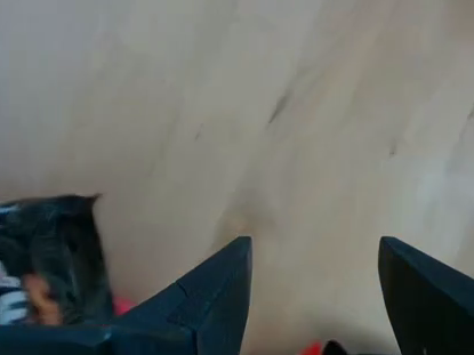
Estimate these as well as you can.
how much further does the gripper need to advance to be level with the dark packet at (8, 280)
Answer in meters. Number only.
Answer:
0.017
